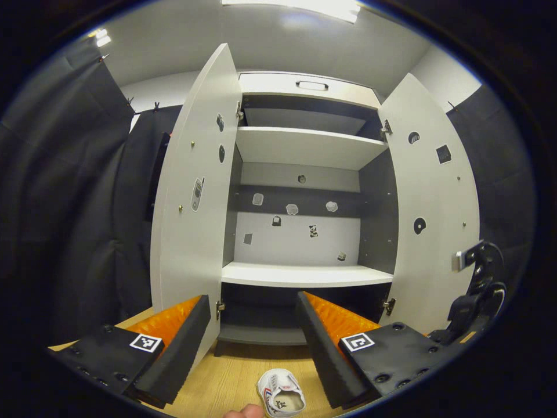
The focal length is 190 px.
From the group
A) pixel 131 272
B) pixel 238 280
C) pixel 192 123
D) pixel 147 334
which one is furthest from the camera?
pixel 131 272

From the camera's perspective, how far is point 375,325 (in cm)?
8.3

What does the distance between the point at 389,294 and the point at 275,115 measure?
2.651ft

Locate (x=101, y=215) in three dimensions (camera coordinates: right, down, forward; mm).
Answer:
(-858, 34, 595)

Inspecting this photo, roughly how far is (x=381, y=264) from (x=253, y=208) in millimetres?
534

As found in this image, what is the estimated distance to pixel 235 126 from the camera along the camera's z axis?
464mm

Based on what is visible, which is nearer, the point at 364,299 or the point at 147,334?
the point at 147,334

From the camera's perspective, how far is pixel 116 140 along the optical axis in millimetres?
686

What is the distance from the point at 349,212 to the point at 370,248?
199 millimetres

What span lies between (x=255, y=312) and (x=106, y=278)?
77.1cm

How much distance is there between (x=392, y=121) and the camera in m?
0.428

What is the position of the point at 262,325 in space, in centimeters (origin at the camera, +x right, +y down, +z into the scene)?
(-3.3, 39.2, 44.6)

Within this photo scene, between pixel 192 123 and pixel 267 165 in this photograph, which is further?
pixel 267 165

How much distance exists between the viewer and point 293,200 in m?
0.744

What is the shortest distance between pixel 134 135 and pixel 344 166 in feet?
3.969

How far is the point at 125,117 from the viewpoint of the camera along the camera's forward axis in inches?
28.24

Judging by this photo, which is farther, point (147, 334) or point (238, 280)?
point (238, 280)

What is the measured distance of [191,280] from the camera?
23.3cm

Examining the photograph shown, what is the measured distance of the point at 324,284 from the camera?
409 mm

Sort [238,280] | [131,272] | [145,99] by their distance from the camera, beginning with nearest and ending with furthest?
[238,280]
[131,272]
[145,99]

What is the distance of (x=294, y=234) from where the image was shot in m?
0.722

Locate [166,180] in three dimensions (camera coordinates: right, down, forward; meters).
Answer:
(-0.120, -0.036, 0.172)

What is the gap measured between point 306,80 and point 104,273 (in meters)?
1.328
